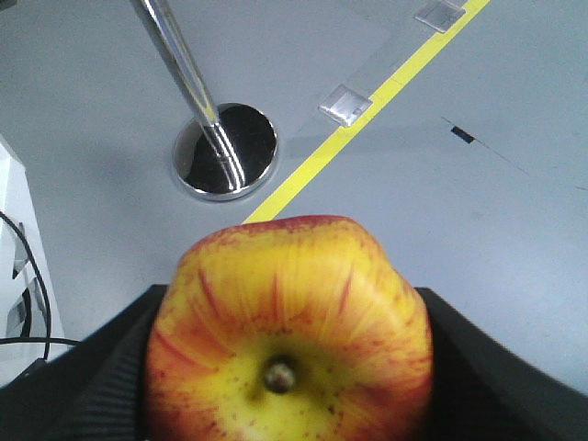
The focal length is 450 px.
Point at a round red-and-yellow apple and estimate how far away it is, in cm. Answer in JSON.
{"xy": [290, 335], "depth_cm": 9.4}
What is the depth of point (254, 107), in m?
1.416
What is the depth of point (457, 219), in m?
1.176
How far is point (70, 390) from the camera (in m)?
0.075
